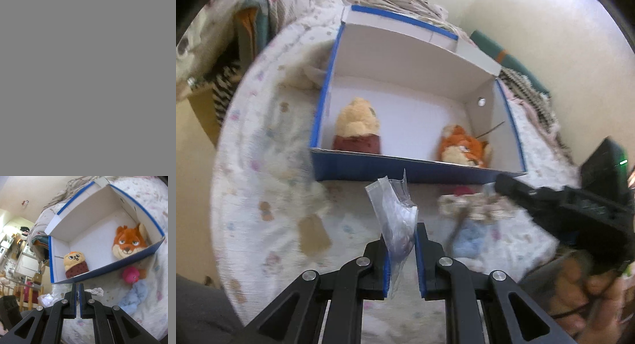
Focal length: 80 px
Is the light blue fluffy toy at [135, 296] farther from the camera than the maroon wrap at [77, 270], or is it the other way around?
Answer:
Comparing how far the light blue fluffy toy at [135, 296] and the maroon wrap at [77, 270] are from the camera, the farther is the maroon wrap.
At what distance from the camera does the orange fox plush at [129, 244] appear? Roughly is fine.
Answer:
From where the picture was taken, the orange fox plush at [129, 244] is about 7 inches away.
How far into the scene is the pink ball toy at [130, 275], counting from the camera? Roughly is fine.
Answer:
The estimated depth of the pink ball toy at [130, 275] from the camera is 6 inches.
